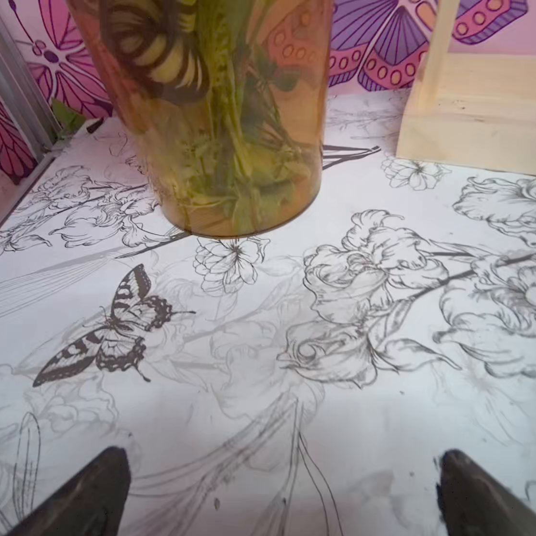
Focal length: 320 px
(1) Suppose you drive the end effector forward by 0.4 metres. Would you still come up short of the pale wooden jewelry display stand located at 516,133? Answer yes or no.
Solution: No.
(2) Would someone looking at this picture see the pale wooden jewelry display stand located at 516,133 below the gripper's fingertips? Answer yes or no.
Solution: No.
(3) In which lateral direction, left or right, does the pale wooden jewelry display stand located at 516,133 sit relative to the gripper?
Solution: right
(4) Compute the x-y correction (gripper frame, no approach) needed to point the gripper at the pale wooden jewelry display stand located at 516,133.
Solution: 0.177 metres to the right, 0.072 metres up.
